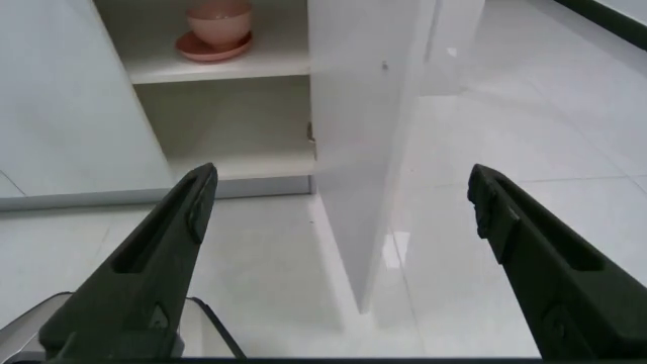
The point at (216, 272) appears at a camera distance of 0.814 m.
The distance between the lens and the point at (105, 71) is 0.646 m.
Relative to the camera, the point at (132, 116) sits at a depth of 0.720 m.
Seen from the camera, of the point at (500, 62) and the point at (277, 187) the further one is the point at (500, 62).
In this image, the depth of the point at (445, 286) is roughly 0.778 m.
